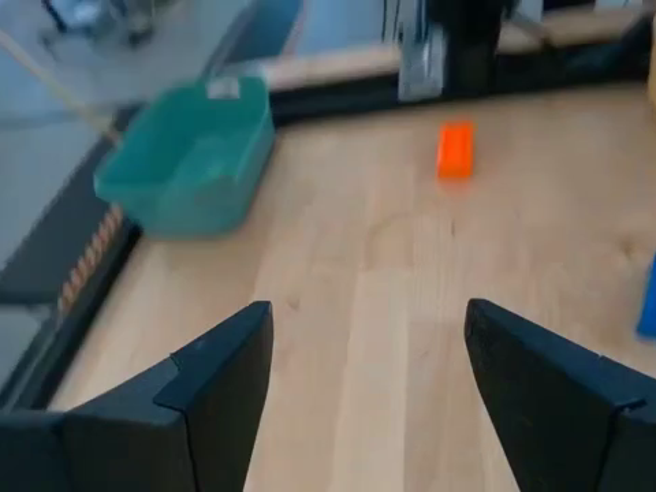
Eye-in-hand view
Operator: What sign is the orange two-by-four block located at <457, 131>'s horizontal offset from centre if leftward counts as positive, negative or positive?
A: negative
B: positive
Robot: A
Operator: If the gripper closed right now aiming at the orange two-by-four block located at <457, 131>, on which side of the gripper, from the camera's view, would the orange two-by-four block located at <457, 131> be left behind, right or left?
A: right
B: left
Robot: A
